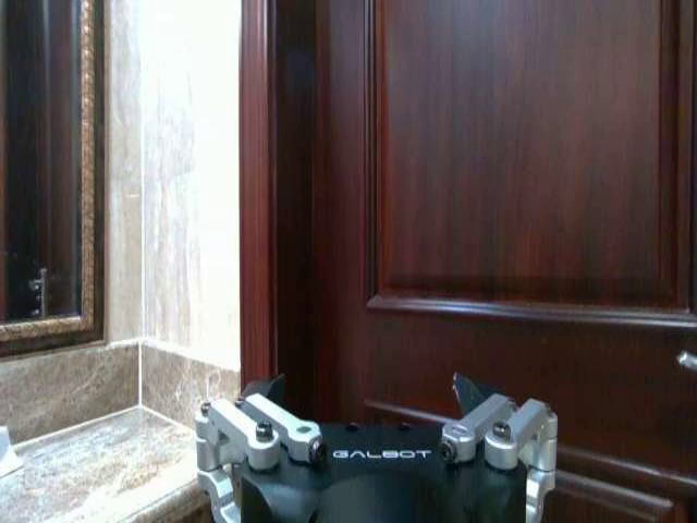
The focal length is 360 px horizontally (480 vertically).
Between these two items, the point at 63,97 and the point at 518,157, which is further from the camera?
the point at 63,97

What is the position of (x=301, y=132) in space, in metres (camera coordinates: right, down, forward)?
(-0.093, -0.188, 0.662)

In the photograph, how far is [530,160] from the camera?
1.577 feet

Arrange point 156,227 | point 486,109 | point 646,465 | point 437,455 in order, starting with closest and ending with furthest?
point 437,455
point 646,465
point 486,109
point 156,227

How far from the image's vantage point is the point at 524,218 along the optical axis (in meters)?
0.487

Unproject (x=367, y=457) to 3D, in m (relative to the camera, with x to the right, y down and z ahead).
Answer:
(0.006, 0.049, 0.120)

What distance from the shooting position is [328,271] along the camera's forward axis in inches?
26.47

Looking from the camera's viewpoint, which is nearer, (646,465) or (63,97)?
(646,465)

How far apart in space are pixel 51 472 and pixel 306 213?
53.6 cm

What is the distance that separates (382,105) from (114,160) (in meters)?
0.632

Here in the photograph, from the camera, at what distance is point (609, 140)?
43.2 cm

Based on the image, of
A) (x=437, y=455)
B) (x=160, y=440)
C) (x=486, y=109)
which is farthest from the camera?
(x=160, y=440)

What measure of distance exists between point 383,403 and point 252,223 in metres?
0.327

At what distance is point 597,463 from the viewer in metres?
0.438

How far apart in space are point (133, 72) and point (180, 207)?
0.309 m

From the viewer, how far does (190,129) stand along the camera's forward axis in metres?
0.765

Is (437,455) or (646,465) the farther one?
(646,465)

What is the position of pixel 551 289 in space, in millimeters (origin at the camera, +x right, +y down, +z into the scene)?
(268, 23, 469)

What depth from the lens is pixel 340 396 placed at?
65.8 cm

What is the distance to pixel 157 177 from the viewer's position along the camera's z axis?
0.832 m

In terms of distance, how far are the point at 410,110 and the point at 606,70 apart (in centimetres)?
26.4

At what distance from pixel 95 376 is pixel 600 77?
992 millimetres

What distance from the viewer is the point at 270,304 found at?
0.610 meters
